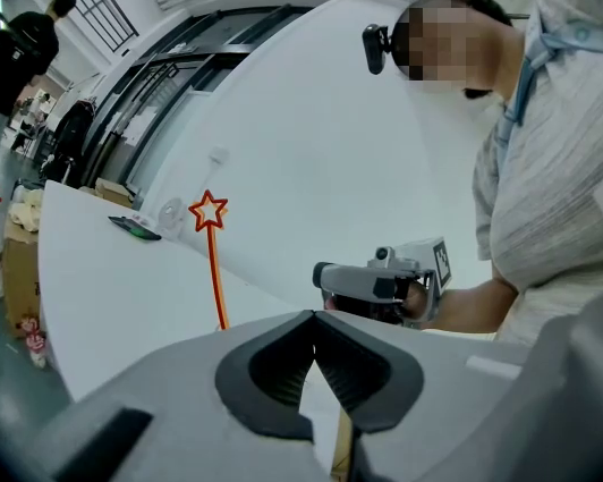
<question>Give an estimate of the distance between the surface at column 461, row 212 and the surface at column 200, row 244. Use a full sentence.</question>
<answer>The Euclidean distance from the surface at column 461, row 212 to the surface at column 200, row 244 measures 147.7 cm.</answer>
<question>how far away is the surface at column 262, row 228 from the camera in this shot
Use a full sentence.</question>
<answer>The range from the camera to the surface at column 262, row 228 is 81.8 cm.</answer>
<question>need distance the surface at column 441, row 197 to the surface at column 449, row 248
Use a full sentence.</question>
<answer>The real-world distance between the surface at column 441, row 197 and the surface at column 449, row 248 is approximately 29.2 cm.</answer>
